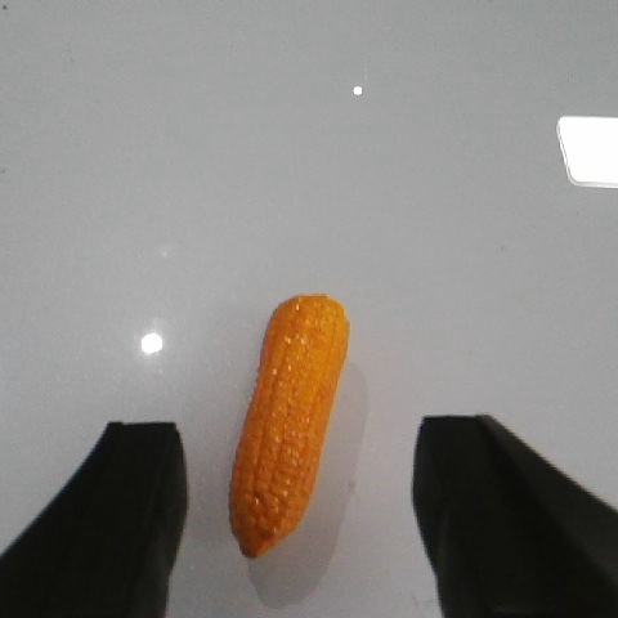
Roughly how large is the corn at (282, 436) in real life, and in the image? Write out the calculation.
Real span ≈ 13.1 cm
Opposite edges: (253, 556), (317, 295)
Span in pixels = sqrt((317 - 253)^2 + (556 - 295)^2) = 269 px
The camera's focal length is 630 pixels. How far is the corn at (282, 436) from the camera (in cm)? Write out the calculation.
Distance from the camera = focal length * real span / span in pixels = 630 * 13.1 / 269 = 30.7 cm
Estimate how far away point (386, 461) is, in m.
0.328
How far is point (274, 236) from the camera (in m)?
0.419
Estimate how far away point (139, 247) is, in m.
0.414
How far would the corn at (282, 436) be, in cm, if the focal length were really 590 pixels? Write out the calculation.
Distance from the camera = focal length * real span / span in pixels = 590 * 13.1 / 269 = 28.7 cm
